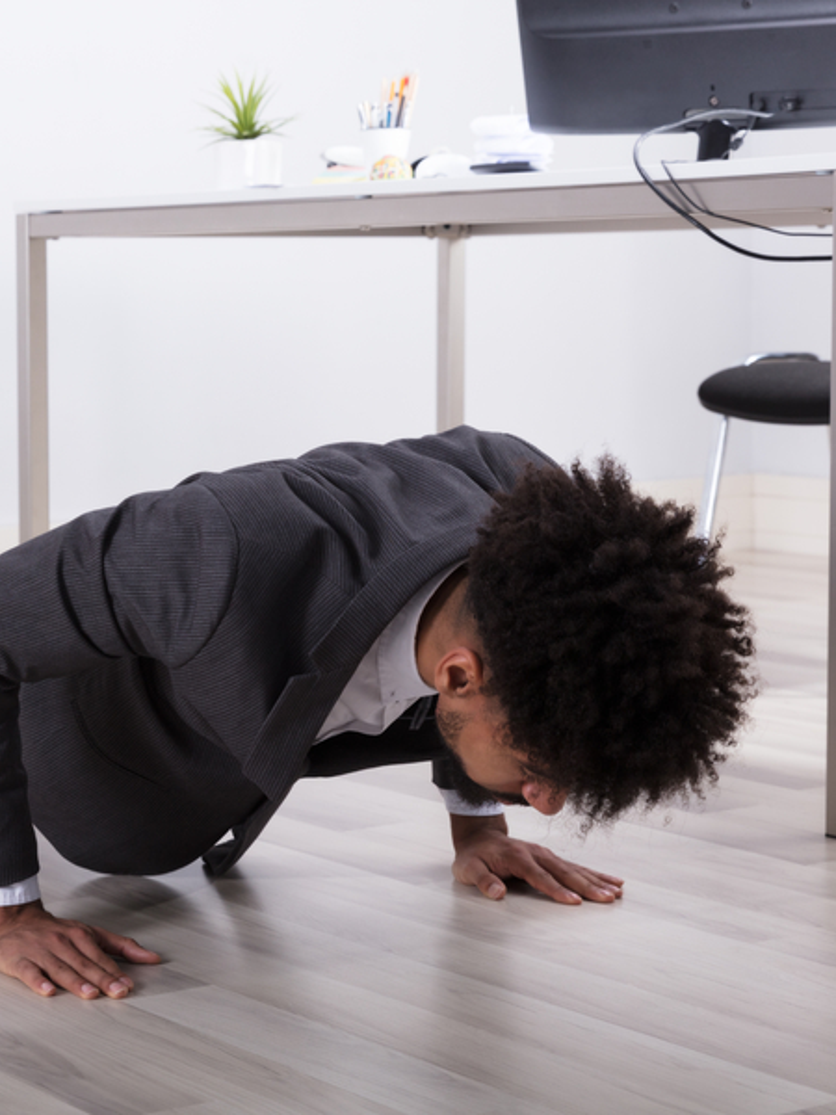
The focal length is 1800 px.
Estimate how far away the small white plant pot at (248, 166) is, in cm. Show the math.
Opposite edges: (215, 162), (283, 162)
Physical span ≈ 9.8 cm
Span in the image = 283 - 215 = 68 px
Depth = focal length × physical span / span in the image = 1800 × 9.8 / 68 = 259.4 cm
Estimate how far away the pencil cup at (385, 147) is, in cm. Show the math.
Opposite edges: (361, 137), (410, 137)
Physical span ≈ 7.1 cm
Span in the image = 410 - 361 = 49 px
Depth = focal length × physical span / span in the image = 1800 × 7.1 / 49 = 260.8 cm
